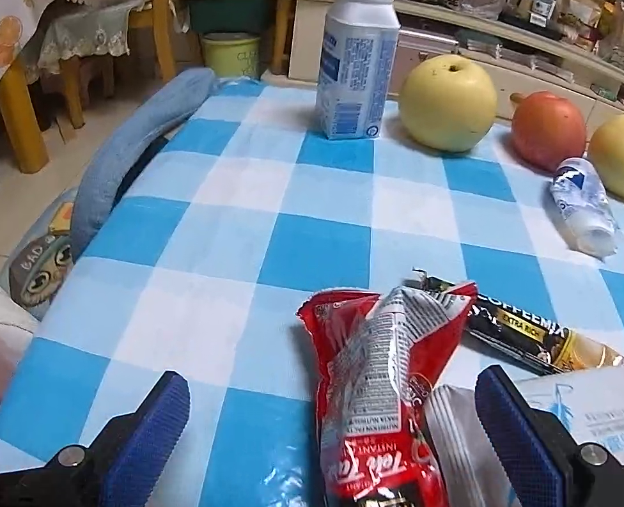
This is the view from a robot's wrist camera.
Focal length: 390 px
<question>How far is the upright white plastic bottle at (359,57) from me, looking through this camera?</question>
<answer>10.0 inches</answer>
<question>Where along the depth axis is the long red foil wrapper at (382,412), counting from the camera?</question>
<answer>4.1 inches</answer>
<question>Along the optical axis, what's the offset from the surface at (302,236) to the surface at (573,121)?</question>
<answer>2.0 inches</answer>
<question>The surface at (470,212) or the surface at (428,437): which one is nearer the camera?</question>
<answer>The surface at (428,437)</answer>
